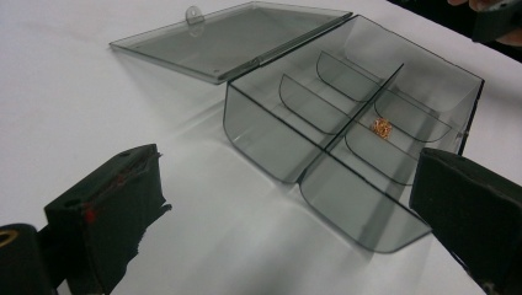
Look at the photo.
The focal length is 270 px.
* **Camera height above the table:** 14 cm
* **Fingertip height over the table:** 5 cm
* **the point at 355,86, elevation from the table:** 0 cm
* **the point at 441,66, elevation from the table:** 4 cm
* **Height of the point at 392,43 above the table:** 4 cm
